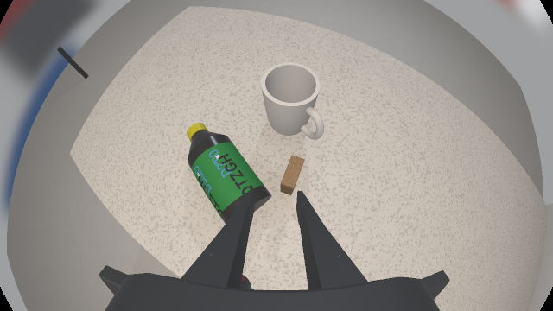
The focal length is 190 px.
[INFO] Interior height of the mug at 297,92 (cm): 8.2
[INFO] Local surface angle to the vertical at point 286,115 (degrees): 1
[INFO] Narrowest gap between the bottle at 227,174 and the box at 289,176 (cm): 1.4
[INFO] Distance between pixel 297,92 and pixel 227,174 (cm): 16.0
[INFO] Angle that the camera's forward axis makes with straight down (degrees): 19
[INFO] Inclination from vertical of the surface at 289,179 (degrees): 90
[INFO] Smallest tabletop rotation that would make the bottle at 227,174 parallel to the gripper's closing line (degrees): 52
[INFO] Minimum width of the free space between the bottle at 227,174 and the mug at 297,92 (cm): 6.1
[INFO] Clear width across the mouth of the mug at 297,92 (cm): 6.1
